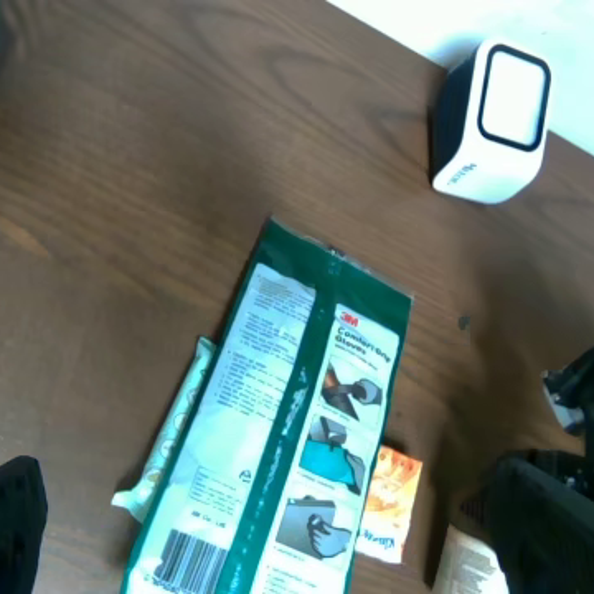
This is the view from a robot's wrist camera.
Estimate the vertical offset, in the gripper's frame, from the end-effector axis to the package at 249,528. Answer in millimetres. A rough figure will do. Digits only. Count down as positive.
197
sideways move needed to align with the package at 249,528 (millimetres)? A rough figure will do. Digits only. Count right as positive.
-7
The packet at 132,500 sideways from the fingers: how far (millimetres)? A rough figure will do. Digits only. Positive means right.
-83
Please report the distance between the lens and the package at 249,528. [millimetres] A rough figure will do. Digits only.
325
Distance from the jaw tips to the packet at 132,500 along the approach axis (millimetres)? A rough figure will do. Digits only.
180
